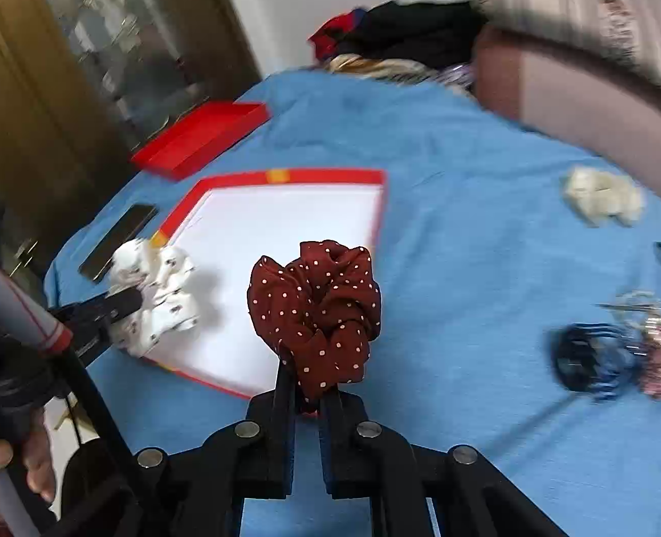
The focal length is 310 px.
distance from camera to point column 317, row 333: 114 mm
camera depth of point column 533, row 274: 251 mm
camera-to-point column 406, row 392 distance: 213 mm
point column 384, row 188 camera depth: 341 mm
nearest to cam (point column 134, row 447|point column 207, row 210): point column 134, row 447
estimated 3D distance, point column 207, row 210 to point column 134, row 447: 309 mm
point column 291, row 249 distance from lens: 317 mm
